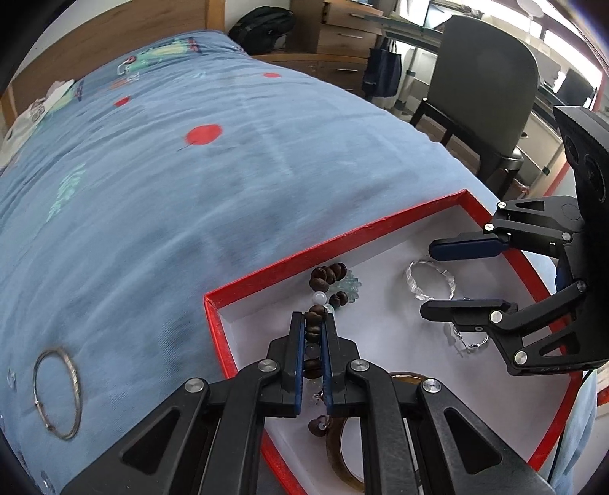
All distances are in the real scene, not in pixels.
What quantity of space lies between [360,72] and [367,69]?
0.669 feet

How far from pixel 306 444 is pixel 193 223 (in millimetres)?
152

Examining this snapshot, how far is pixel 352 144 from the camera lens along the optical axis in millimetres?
218

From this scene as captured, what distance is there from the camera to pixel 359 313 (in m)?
0.129

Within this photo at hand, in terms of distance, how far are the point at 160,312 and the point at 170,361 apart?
3.0 cm

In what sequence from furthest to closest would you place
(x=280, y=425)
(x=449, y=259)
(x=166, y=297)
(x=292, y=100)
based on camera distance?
(x=292, y=100)
(x=449, y=259)
(x=166, y=297)
(x=280, y=425)

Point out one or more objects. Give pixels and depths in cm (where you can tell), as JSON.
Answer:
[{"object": "backpack", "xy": [263, 23]}, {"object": "blue bedspread", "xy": [228, 190], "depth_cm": 16.8}, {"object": "thin silver bangle", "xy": [76, 380]}, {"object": "red box", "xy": [342, 237]}, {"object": "dark chair", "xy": [483, 83]}, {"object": "brown bangle", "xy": [338, 457]}]

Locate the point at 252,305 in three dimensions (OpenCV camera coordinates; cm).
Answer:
(-3.1, 2.5, 12.2)

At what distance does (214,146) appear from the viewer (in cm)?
20.4

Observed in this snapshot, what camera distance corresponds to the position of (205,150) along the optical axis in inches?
7.82

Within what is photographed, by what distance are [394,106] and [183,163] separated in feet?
5.715

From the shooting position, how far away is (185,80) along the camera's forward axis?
353 mm

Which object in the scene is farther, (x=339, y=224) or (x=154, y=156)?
(x=154, y=156)

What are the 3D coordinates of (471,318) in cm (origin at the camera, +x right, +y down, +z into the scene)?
(9.0, 3.3, 10.6)

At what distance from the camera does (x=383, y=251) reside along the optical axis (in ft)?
0.502

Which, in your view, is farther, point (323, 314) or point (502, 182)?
point (502, 182)

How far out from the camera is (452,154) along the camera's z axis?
1.269m

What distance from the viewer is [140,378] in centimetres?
9.1
